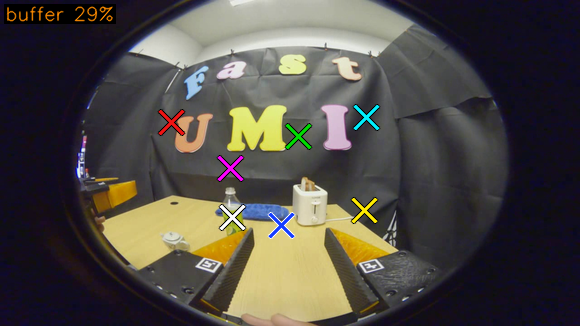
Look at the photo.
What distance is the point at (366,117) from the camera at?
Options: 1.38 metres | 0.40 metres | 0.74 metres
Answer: 0.74 metres
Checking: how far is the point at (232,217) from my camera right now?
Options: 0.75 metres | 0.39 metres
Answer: 0.39 metres
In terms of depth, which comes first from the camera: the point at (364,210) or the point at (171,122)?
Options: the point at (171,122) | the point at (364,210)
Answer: the point at (364,210)
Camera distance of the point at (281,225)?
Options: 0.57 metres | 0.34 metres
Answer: 0.57 metres
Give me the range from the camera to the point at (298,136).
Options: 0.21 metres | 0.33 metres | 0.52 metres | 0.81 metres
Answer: 0.81 metres
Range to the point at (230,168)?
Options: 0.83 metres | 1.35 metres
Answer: 0.83 metres
